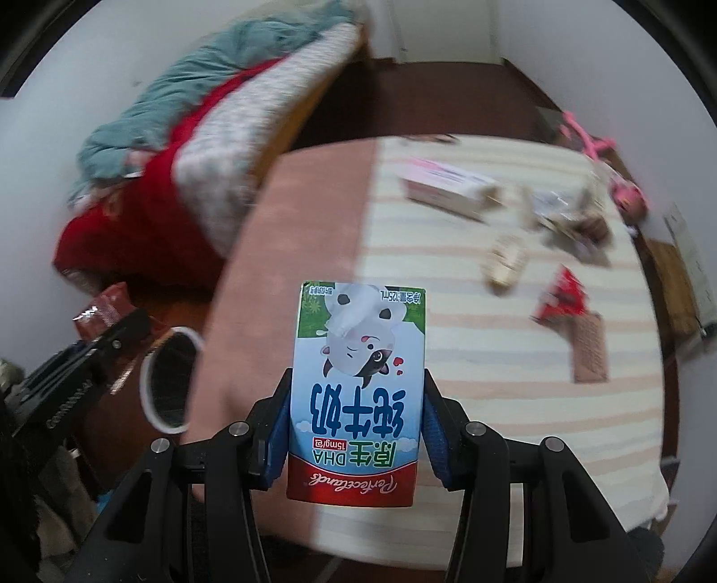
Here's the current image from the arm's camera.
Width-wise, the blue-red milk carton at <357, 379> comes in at 4.7 cm.
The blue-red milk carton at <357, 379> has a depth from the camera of 9.5 cm.
